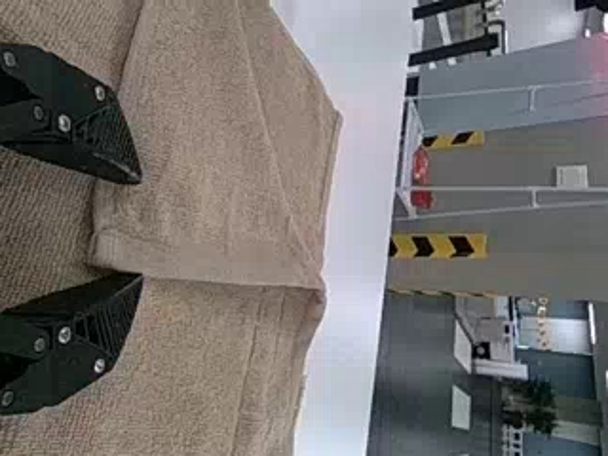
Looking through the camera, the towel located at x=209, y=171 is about 254 millimetres away.
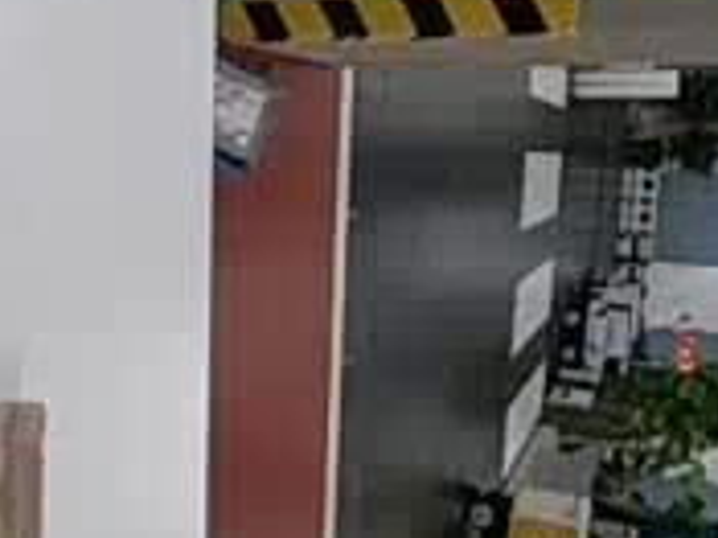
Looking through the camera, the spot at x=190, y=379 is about 439 millimetres away.
